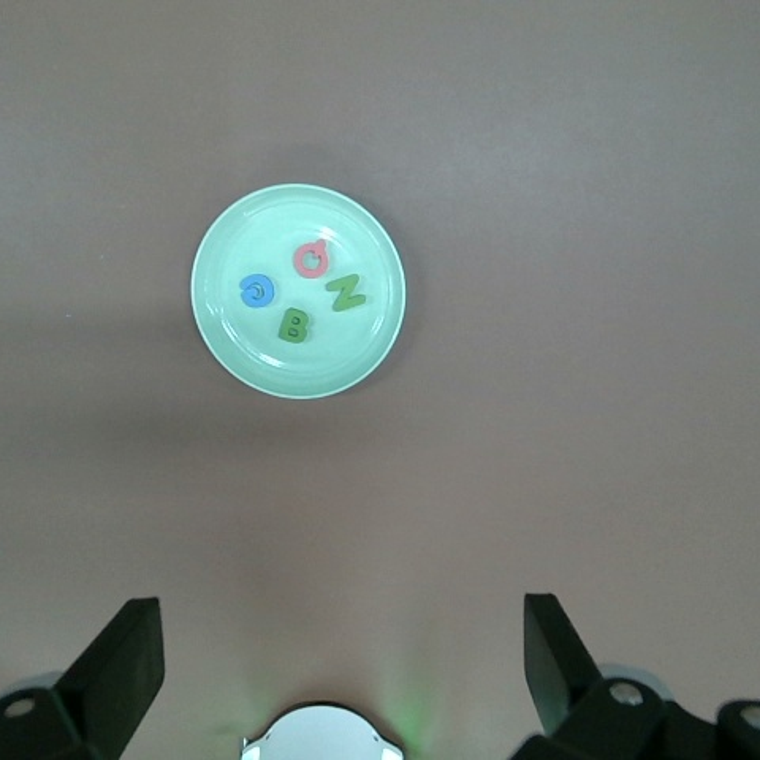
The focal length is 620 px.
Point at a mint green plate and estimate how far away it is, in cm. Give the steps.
Pixel: (296, 285)
Opposite edges: (298, 184), (298, 398)
Apparent size = 398 − 184 = 214 px
True size ≈ 19.8 cm
Depth = focal length × true size ÷ apparent size = 620 × 19.8 ÷ 214 = 57.4 cm
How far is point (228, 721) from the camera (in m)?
0.71
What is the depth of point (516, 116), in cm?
55.5
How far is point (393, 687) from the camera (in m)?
0.70
